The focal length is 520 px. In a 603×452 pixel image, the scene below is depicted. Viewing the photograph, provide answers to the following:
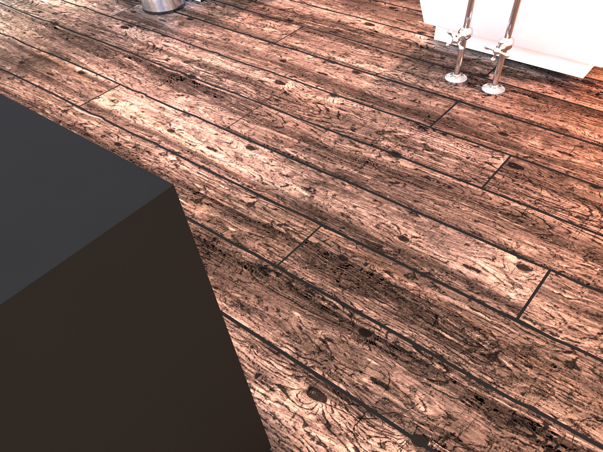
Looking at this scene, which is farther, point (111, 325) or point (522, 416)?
point (522, 416)

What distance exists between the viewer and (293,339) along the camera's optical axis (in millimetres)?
1296

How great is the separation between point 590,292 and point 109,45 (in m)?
2.26

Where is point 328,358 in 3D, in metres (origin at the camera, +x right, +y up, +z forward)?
(0.06, -0.27, 1.26)

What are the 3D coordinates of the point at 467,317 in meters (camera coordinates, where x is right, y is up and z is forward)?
(0.42, -0.18, 1.31)

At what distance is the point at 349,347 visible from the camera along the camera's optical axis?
4.18 feet

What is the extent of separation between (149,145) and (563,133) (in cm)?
145

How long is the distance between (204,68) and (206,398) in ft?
5.99

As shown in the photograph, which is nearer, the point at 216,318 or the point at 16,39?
the point at 216,318

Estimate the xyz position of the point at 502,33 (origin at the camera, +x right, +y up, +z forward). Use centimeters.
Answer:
(78, 83, 203)

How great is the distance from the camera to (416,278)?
140 centimetres

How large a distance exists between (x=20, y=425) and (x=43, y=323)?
0.38 ft

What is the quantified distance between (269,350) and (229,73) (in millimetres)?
1376

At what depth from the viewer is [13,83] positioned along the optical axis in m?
2.25

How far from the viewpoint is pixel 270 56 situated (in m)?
2.30

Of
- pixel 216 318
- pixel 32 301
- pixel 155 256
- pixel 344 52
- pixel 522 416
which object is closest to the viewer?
pixel 32 301

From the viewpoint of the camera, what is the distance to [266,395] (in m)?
1.21

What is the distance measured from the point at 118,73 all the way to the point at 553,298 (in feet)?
6.32

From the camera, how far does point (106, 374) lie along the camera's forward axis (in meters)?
0.53

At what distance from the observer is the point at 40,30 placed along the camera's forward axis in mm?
2607

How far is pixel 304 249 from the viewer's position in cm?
149

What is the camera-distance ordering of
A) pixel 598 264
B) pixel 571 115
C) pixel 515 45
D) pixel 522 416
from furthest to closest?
pixel 515 45, pixel 571 115, pixel 598 264, pixel 522 416

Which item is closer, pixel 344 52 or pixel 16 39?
pixel 344 52
